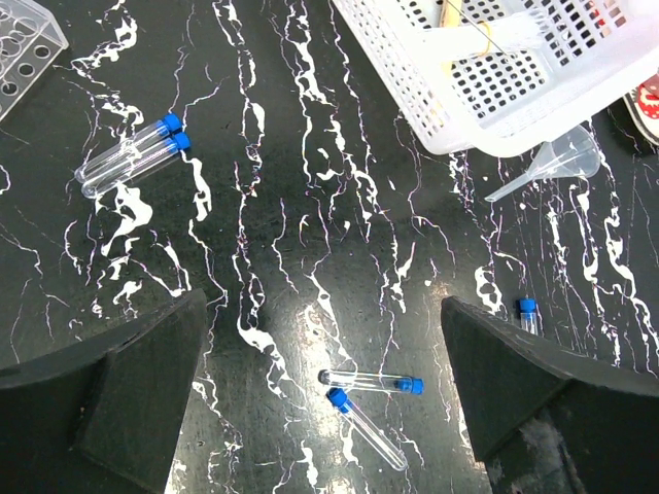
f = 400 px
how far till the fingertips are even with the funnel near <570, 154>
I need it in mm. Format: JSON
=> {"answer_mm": 234}
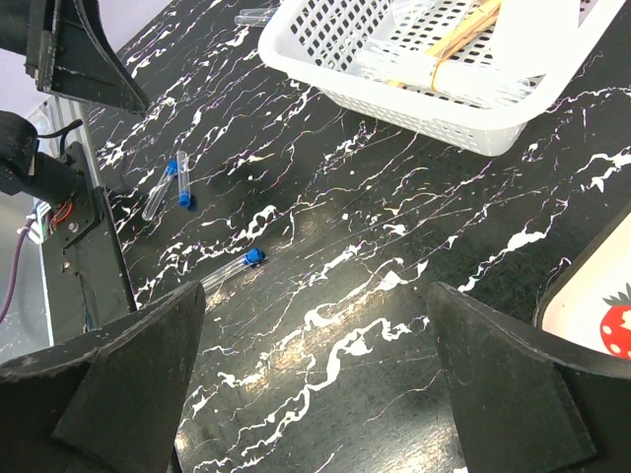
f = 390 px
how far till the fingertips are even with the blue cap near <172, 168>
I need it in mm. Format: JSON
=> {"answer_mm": 315}
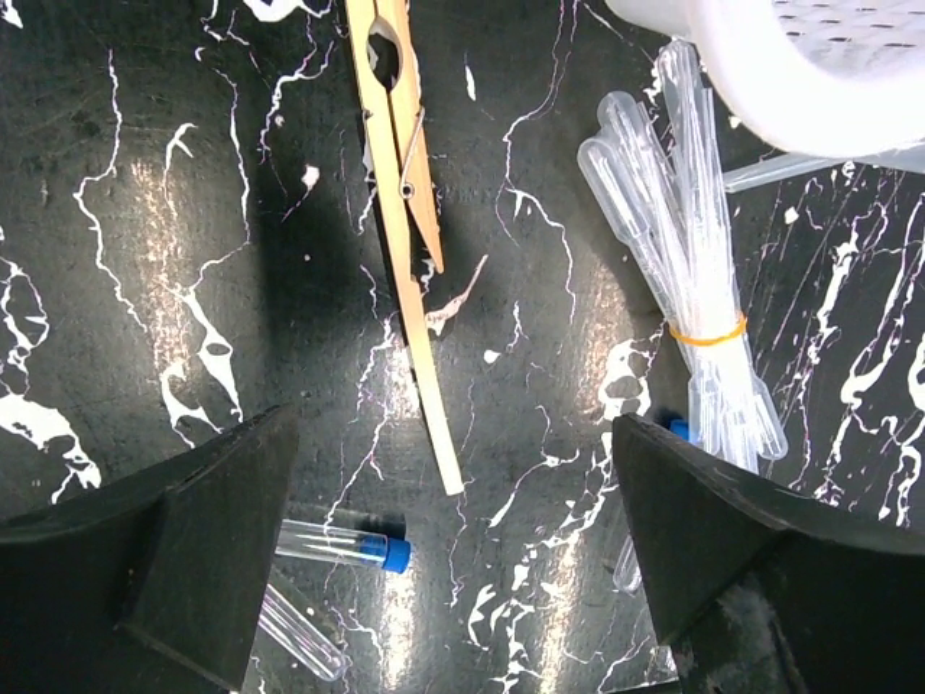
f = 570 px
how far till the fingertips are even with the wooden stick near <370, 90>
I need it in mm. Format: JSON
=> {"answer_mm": 81}
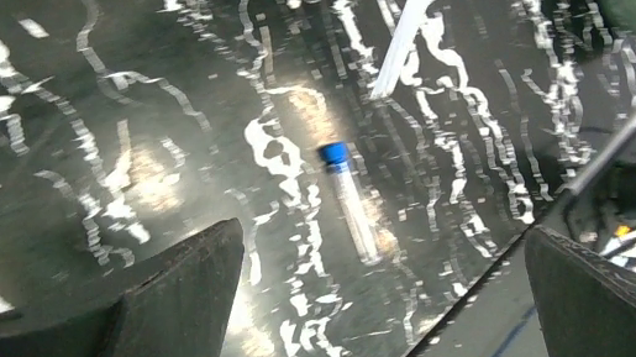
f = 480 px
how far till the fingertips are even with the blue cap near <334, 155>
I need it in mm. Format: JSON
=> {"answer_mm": 132}
